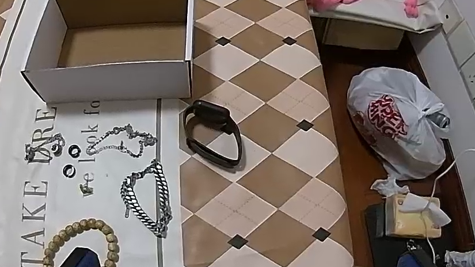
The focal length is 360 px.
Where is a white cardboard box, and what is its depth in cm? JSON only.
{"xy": [117, 40], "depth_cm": 41.0}
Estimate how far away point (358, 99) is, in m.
0.835
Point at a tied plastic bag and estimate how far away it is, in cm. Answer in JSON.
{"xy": [395, 113], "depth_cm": 71.6}
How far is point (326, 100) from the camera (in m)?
0.408
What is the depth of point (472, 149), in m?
0.732
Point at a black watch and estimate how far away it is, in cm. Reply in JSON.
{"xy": [213, 115], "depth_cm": 36.0}
